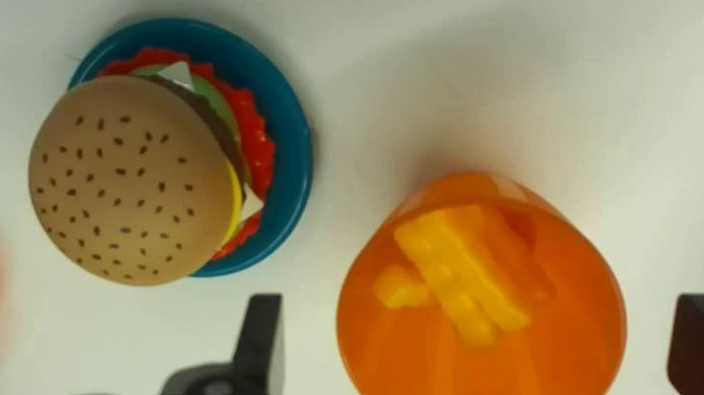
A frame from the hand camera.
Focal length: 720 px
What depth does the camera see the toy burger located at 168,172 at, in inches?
8.3 in
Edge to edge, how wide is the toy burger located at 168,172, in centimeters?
9.1 cm
